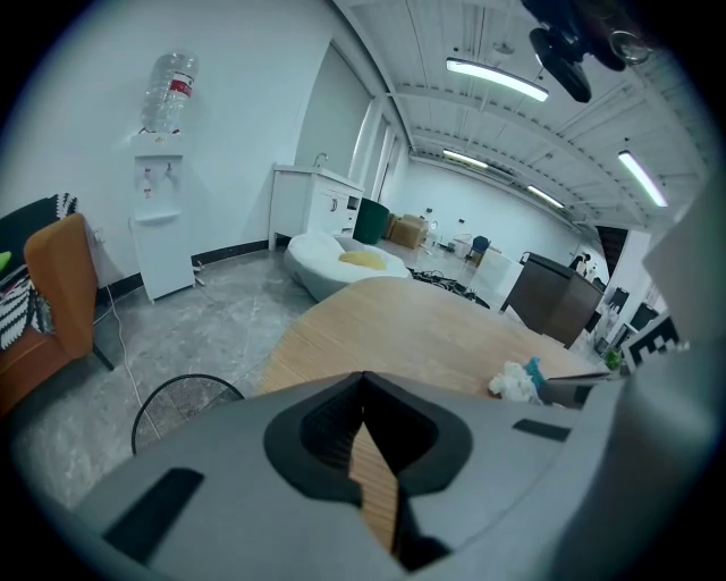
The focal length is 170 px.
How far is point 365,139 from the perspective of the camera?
2325 mm

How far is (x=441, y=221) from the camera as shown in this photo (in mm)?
5028

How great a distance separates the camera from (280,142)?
111.3 cm

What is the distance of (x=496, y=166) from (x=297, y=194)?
541.3 cm

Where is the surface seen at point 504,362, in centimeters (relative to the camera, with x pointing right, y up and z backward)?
(22.1, -11.2, -20.5)

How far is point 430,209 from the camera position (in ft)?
16.46

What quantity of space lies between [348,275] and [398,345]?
0.70 m

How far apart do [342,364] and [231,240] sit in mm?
1513

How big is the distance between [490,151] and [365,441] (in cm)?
533.7

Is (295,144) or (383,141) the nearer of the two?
(295,144)

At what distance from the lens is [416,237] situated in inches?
132.47

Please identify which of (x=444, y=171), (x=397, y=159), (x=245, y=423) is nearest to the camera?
(x=245, y=423)

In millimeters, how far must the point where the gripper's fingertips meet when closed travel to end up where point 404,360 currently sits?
83

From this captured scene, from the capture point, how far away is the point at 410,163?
15.401 ft

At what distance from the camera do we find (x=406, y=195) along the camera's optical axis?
5.11 meters

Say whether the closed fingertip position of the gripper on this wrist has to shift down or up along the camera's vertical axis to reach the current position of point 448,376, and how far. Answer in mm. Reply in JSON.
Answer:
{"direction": "down", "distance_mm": 44}

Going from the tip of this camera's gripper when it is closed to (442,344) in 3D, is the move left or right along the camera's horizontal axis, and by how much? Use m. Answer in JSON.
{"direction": "right", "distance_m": 0.106}

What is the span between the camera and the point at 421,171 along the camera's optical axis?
466.6 cm

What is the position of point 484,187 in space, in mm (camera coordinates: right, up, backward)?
(3806, 3136, -4090)

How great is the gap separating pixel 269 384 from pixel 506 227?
6511 mm

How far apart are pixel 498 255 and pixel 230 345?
376.0 cm

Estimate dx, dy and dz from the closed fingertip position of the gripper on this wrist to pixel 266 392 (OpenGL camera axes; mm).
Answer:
(-85, -30, -7)

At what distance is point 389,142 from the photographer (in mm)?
3123

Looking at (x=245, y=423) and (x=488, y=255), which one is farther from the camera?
(x=488, y=255)

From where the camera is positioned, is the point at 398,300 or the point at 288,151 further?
the point at 288,151

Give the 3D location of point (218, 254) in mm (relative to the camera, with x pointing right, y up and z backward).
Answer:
(-1110, 276, -1096)

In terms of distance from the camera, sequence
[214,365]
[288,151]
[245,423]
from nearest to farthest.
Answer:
[245,423] → [214,365] → [288,151]
